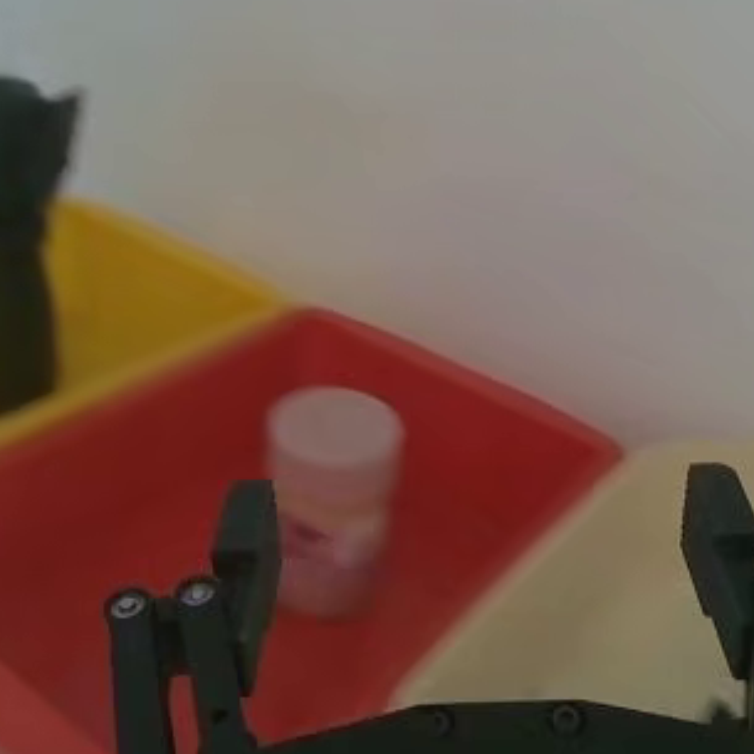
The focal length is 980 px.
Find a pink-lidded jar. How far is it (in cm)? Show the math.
Position in the image: (332, 436)
Edges: (334, 389), (334, 616)
Size in the image = 616 − 389 = 227 px
True size ≈ 9.0 cm
Depth = focal length × true size / size in the image = 980 × 9.0 / 227 = 38.9 cm
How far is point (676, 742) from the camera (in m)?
0.108
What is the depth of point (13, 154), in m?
0.422
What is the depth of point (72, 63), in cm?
62.3
